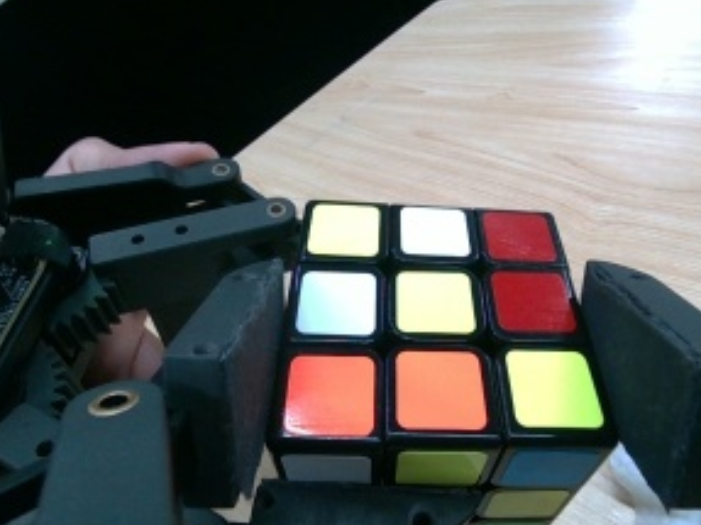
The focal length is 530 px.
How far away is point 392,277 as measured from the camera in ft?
0.314

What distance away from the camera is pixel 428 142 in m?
0.389

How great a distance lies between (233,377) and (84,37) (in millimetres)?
1026

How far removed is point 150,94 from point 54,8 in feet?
0.628

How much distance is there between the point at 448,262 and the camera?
98mm

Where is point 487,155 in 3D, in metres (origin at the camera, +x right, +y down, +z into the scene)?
(0.092, -0.072, 0.351)

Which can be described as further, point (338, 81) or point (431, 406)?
point (338, 81)

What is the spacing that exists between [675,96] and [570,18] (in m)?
0.167

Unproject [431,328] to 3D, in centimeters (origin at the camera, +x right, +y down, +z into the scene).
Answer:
(1.4, 1.1, 8.8)

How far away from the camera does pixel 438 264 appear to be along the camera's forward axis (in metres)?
0.098

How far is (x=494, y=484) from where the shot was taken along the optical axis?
84 mm

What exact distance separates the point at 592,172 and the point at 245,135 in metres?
0.954

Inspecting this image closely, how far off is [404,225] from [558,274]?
0.030 m

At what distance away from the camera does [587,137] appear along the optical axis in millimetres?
324

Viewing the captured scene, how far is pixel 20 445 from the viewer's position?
3.78 inches

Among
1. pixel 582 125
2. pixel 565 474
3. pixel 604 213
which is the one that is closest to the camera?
pixel 565 474

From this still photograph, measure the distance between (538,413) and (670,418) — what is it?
1.8 centimetres

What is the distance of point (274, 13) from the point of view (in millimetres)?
1139

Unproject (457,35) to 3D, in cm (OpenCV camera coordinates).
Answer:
(10.5, -22.0, 50.9)

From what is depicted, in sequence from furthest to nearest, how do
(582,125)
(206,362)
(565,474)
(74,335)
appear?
(582,125) → (74,335) → (565,474) → (206,362)

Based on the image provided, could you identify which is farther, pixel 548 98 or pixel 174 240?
pixel 548 98

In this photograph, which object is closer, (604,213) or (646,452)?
(646,452)

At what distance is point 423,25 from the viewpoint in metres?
0.559
